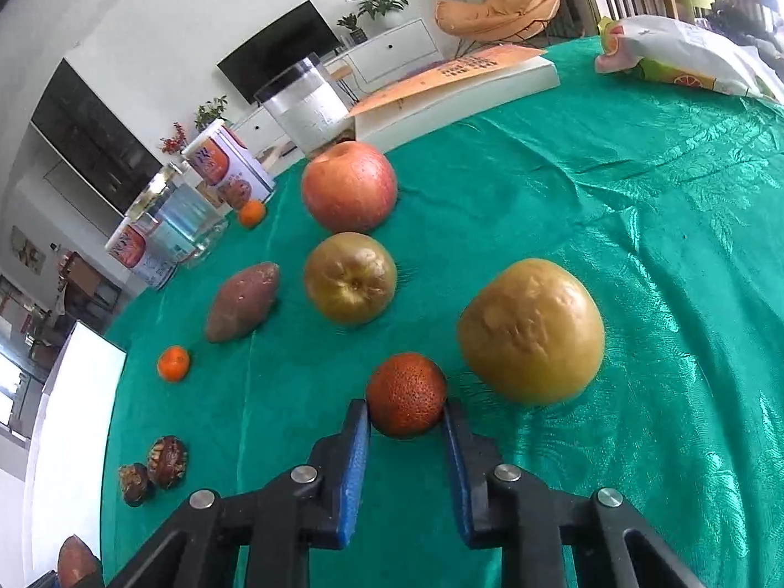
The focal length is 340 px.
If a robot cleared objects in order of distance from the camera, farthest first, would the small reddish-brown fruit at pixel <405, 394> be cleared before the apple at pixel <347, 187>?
no
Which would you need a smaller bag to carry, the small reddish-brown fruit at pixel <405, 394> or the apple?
the small reddish-brown fruit
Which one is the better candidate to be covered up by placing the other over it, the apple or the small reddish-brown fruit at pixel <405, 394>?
the small reddish-brown fruit
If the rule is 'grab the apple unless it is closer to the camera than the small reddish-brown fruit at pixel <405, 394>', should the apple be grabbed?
yes
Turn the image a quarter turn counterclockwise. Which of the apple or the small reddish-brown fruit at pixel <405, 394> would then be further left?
the apple
